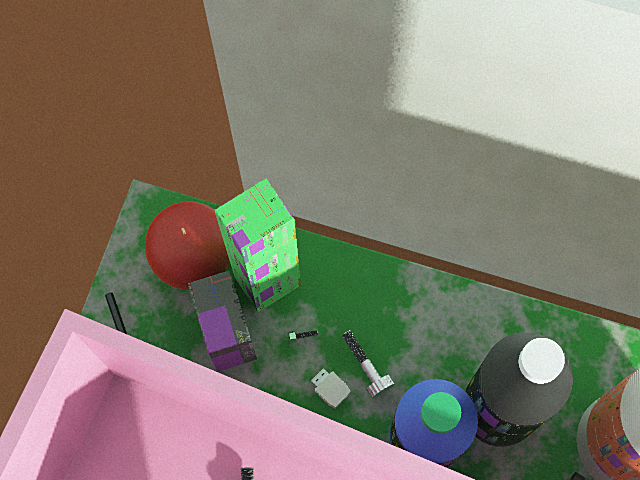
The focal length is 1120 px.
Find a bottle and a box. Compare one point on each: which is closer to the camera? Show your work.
Bottle: pixel (519, 387), depth: about 81.1 cm
Box: pixel (222, 321), depth: about 93.0 cm
Compare the depths: 81.1 < 93.0
Closer: bottle
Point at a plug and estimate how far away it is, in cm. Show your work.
Pixel: (330, 388)
Edges: (317, 374), (343, 400)
Span in pixels = sqrt((343 - 317)^2 + (400 - 374)^2) = 37 px
Physical span: about 3.3 cm
Distance from the camera = focal length * physical span / span in pixels = 1120 * 3.3 / 37 = 99.9 cm
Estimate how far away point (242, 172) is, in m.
1.616
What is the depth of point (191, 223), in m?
0.965
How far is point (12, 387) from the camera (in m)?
1.654
